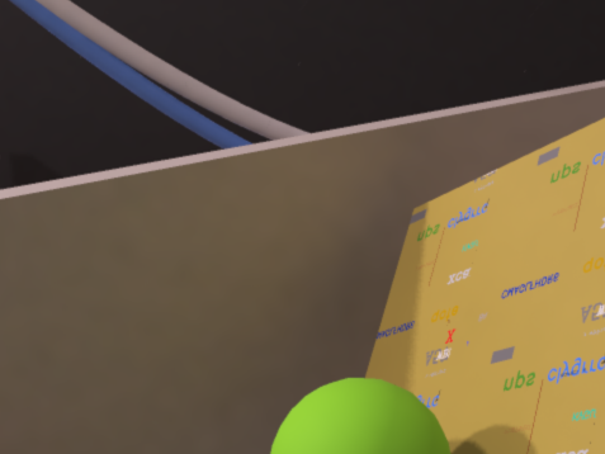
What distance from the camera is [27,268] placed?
0.493m

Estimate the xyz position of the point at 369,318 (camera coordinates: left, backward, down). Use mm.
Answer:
(-39, -631, 54)

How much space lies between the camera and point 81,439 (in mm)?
534

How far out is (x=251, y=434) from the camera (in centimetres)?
60.0

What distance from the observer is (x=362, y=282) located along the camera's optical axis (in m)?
0.619

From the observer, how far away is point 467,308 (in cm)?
49.0

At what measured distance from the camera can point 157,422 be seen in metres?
0.559

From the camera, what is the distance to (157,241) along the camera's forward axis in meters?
0.530

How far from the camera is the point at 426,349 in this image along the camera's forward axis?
1.652ft

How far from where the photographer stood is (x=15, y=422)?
1.674 ft
